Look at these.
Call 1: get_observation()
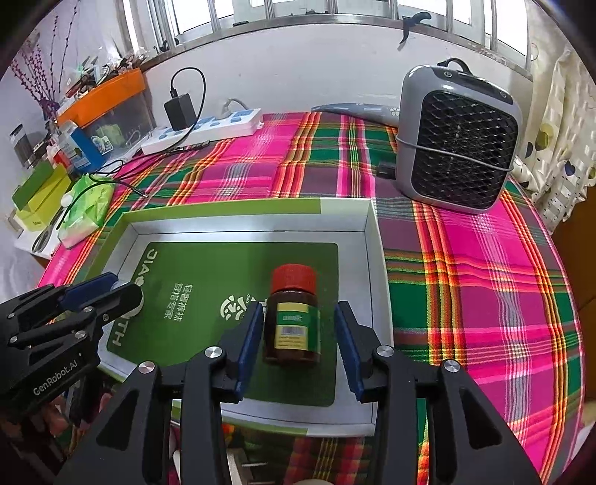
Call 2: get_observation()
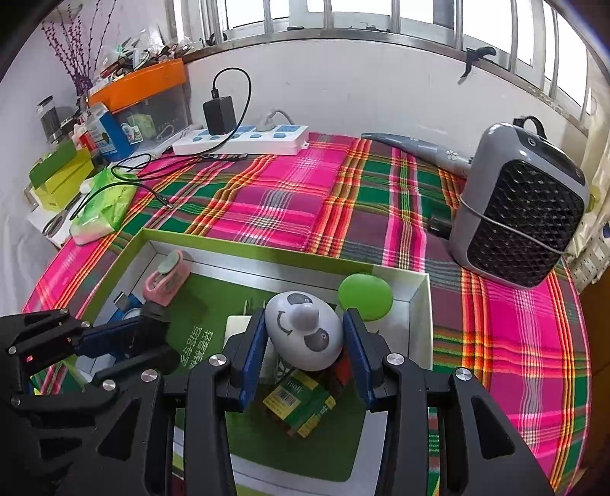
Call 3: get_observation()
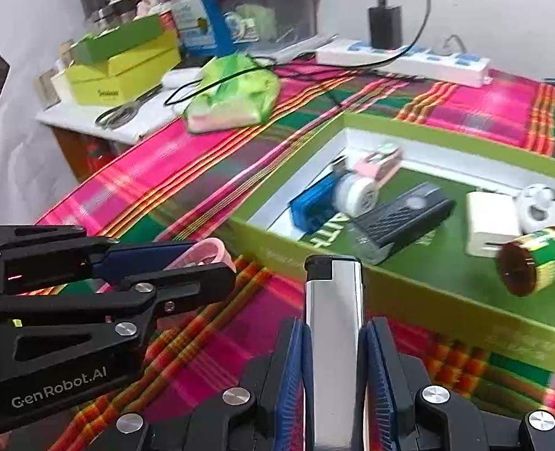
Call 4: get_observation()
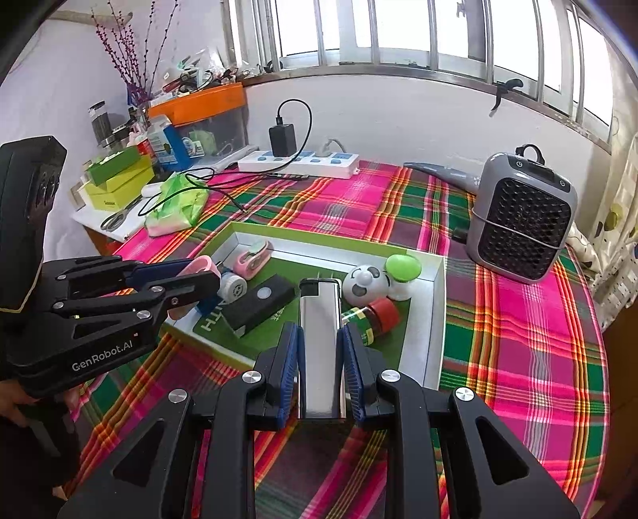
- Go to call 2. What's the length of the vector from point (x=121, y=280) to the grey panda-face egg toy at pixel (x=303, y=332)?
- 6.8 inches.
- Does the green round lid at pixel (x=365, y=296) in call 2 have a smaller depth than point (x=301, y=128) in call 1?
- Yes.
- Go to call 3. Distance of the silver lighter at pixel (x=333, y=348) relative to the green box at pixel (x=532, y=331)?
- 3.5 inches.
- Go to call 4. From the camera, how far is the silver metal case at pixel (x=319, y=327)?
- 4.7 inches.
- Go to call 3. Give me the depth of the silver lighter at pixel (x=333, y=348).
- 4.3 inches.
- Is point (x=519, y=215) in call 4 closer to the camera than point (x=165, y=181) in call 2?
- Yes.
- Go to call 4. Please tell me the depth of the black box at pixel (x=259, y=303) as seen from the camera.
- 8.0 inches.
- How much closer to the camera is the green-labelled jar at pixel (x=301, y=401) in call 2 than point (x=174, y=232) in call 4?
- 9.7 inches.
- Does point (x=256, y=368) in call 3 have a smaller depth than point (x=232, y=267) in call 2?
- Yes.
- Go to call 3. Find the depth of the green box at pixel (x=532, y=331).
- 4.5 inches.
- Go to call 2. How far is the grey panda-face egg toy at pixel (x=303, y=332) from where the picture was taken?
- 4.0 inches.
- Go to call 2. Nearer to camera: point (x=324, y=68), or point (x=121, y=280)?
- Point (x=121, y=280).
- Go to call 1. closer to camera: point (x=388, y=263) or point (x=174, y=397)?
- Point (x=174, y=397).
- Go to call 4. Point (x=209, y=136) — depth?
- 21.2 inches.
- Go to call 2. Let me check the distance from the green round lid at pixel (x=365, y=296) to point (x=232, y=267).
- 4.2 inches.
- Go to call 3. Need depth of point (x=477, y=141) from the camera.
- 8.7 inches.
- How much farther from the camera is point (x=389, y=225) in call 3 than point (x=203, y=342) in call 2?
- 1.7 inches.
